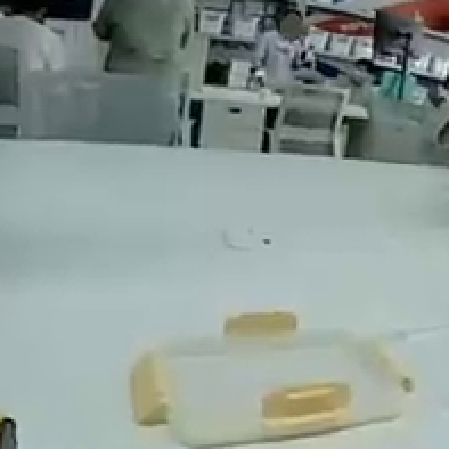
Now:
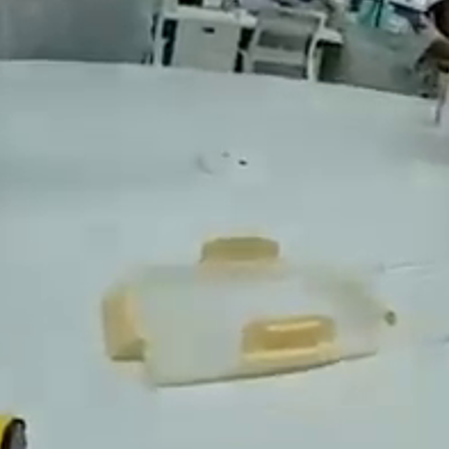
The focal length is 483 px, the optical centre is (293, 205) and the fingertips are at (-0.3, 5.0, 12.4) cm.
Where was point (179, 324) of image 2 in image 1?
[202, 392]
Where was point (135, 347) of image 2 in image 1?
[160, 412]
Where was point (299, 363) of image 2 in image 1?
[319, 427]
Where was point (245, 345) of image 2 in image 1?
[266, 411]
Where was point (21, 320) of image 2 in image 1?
[51, 385]
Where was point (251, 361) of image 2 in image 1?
[273, 426]
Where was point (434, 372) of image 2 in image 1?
out of view
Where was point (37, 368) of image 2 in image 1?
[65, 428]
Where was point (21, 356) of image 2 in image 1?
[48, 412]
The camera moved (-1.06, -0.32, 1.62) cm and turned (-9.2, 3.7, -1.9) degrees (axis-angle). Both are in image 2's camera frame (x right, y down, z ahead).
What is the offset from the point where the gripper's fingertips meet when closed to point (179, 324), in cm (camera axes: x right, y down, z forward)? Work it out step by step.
In image 1: (202, 392)
Lens distortion: too large to triangulate
Depth ≈ 30.3 cm
Right of the camera ≈ -7.5 cm
Down from the camera ≈ 7.8 cm
From the fingertips = (right, down, depth) - fingertips = (-7.5, 7.8, 30.3) - (-0.3, 5.0, 12.4) = (-7.2, 2.8, 17.9) cm
Between the fingers? no
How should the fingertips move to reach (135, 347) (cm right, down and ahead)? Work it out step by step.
In image 1: (160, 412)
Lens distortion: too large to triangulate
Depth ≈ 27.6 cm
Right of the camera ≈ -9.7 cm
Down from the camera ≈ 8.7 cm
From the fingertips = (right, down, depth) - fingertips = (-9.7, 8.7, 27.6) - (-0.3, 5.0, 12.4) = (-9.4, 3.7, 15.2) cm
Between the fingers? no
